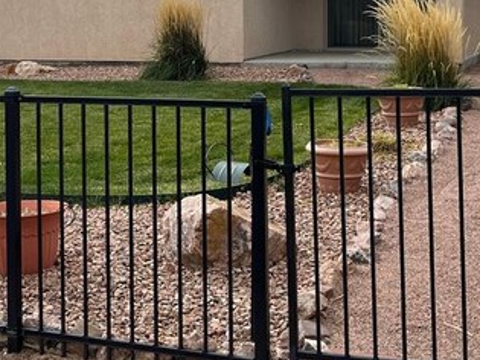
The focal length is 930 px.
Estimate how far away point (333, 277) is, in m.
4.576
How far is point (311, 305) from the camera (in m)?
4.184
